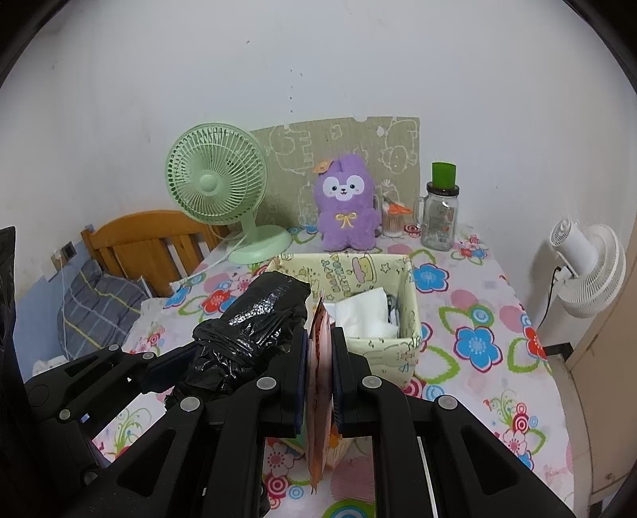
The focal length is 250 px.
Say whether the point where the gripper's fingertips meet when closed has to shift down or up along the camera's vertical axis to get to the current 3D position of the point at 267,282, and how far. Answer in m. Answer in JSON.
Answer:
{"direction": "up", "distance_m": 0.031}

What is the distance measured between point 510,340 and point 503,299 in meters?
0.094

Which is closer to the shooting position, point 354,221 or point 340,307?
point 340,307

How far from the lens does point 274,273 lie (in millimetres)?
148

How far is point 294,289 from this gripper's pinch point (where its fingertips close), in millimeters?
33

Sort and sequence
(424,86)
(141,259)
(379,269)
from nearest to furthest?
1. (379,269)
2. (424,86)
3. (141,259)

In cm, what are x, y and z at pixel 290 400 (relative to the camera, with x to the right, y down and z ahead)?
(-0.8, 4.1, 7.1)

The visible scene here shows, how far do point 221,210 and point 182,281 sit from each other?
0.657 feet

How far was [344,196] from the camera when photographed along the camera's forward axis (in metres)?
0.503

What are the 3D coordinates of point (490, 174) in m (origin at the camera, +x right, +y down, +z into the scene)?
(0.452, -0.254, 0.481)

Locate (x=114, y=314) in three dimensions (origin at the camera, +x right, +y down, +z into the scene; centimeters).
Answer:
(-78.5, 16.2, 70.2)

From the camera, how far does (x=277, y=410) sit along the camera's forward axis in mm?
69

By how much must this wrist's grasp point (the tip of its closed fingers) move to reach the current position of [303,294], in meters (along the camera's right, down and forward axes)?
(-0.009, -0.024, 0.012)

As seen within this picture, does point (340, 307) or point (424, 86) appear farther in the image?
point (424, 86)

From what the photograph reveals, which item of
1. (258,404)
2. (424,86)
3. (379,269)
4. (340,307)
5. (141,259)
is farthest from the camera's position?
(141,259)

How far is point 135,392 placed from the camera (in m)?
0.088

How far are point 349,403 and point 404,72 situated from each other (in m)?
0.624

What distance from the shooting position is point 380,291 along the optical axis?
0.296 meters

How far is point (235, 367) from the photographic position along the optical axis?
106mm

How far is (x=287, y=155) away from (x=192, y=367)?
578 millimetres

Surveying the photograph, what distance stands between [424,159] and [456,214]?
171 millimetres

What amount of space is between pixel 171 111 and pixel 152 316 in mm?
615

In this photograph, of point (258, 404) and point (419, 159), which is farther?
point (419, 159)

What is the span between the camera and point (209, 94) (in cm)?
48.4

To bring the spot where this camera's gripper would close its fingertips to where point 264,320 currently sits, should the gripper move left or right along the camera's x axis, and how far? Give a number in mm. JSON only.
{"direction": "left", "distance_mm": 28}

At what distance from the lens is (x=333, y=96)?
1.521 feet

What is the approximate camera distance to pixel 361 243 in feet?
1.708
